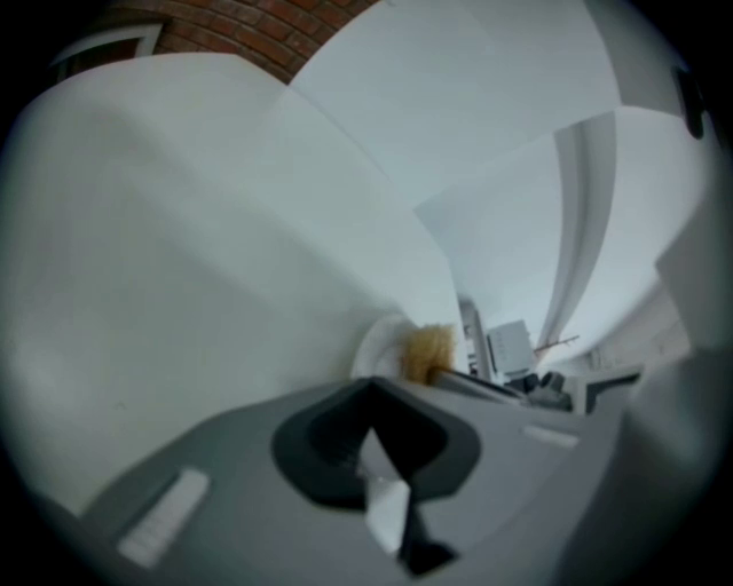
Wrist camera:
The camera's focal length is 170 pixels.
If I'm looking through this camera, how far away is pixel (346,268)? (in cm) Digits only. -> 16.6
Give the 3D distance separating pixel (230,270) and pixel (235,161). (in cm) Digits only. -> 10.1
distance camera pixel (235,161)
(in cm) Digits only. -> 10.2
which one is more distant pixel (482,237) or pixel (356,339) -> pixel (482,237)
How far would I have to move to get from pixel (357,235) to pixel (346,268) in a straight line? (in cm) Digits only. -> 5.6
